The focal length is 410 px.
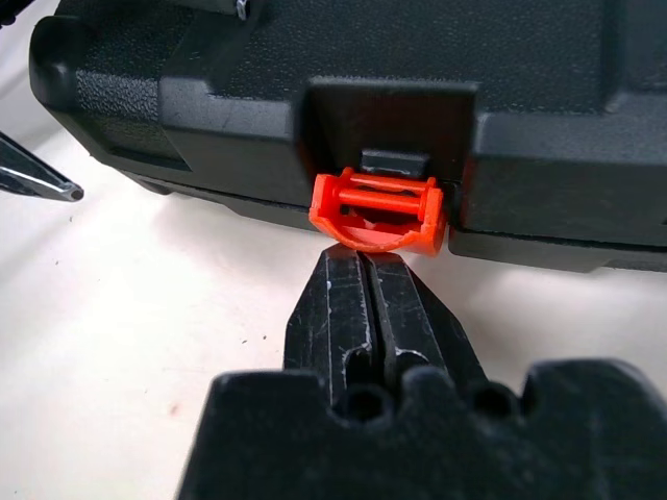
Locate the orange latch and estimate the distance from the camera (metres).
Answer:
(379, 210), 0.097 metres

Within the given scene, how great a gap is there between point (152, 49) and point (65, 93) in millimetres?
29

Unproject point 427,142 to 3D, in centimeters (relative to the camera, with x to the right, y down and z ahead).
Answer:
(2.0, -2.2, 8.6)

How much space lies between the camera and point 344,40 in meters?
0.085

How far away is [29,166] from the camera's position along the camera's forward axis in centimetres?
9.2

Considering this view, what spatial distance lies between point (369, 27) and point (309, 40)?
1.3cm

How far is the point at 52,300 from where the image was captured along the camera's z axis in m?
0.157

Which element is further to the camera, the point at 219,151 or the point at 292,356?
the point at 219,151

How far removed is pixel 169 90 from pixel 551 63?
0.264ft

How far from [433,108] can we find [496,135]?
0.046 ft

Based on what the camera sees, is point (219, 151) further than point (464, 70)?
Yes

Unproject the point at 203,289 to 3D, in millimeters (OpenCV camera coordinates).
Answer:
(-44, 14, 141)

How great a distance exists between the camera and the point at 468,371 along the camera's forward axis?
65mm

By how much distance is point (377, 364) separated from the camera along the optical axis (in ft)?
0.216

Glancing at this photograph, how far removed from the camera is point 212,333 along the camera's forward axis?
0.438ft

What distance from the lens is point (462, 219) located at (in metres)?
0.093

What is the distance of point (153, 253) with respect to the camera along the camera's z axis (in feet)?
0.501

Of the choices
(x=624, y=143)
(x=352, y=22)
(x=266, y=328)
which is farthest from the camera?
(x=266, y=328)
